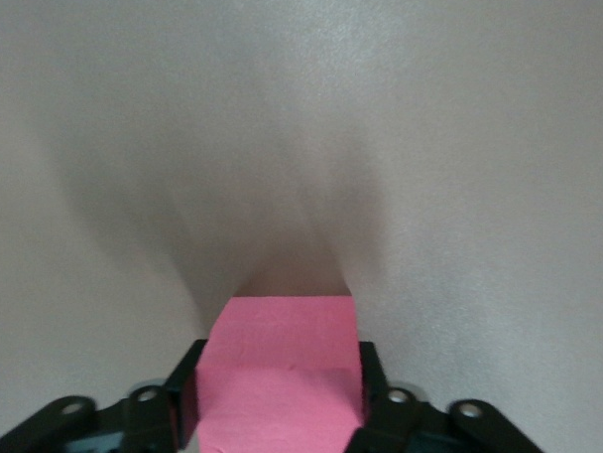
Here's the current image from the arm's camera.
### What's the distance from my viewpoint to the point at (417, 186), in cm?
16.8 cm.

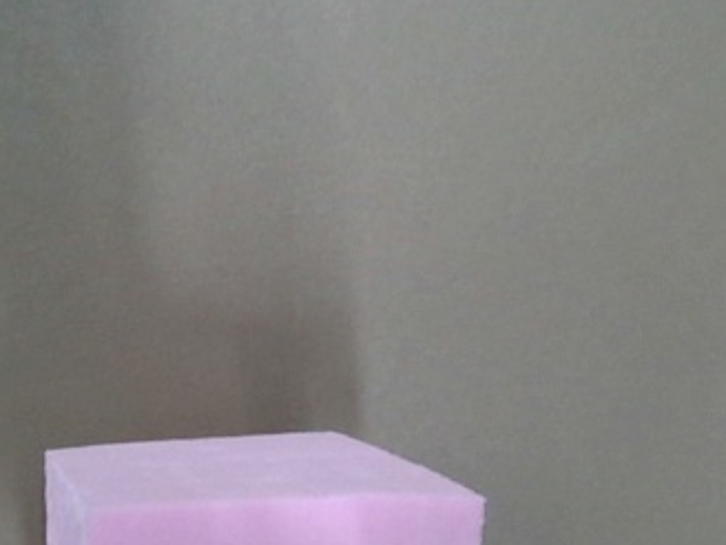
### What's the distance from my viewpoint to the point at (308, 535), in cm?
12.3 cm.

